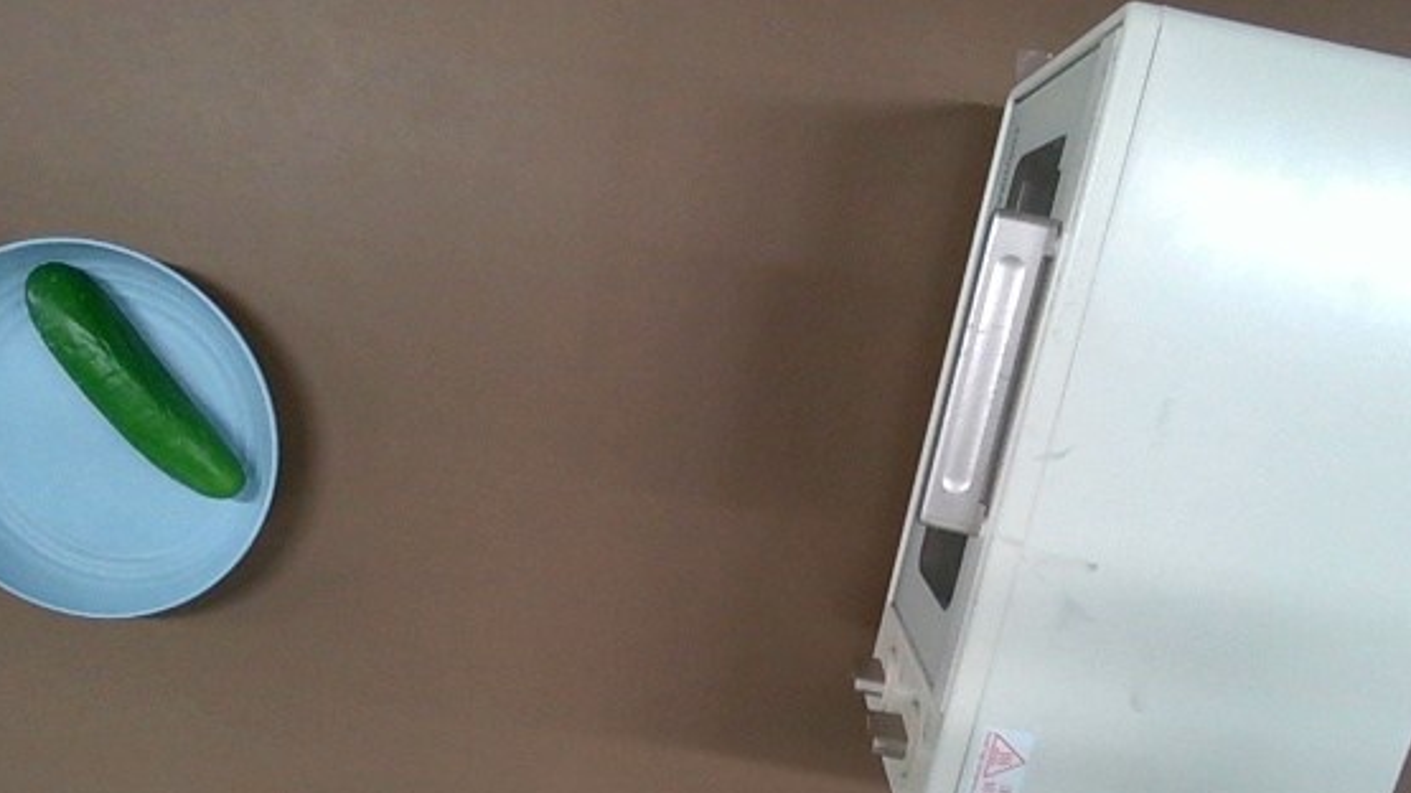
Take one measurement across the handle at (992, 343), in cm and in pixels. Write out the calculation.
Real size ≈ 13.2 cm
Edges: (946, 527), (1026, 214)
Size in pixels = √((1026 - 946)² + (527 - 214)²) = 323 px
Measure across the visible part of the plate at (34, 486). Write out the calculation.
Real size ≈ 22.9 cm
Edges: (92, 242), (92, 616)
Size in pixels = 616 - 242 = 374 px
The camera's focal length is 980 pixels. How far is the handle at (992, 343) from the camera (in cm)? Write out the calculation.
Depth = focal length × real size / size in pixels = 980 × 13.2 / 323 = 40.0 cm
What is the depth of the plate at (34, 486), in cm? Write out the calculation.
Depth = focal length × real size / size in pixels = 980 × 22.9 / 374 = 60.0 cm
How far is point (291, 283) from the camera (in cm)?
58.5
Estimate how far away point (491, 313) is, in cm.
58.9
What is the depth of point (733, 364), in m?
0.59
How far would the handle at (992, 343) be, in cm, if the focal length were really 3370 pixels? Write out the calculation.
Depth = focal length × real size / size in pixels = 3370 × 13.2 / 323 = 137.7 cm
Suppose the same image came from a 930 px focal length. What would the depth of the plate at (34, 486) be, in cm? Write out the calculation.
Depth = focal length × real size / size in pixels = 930 × 22.9 / 374 = 56.9 cm
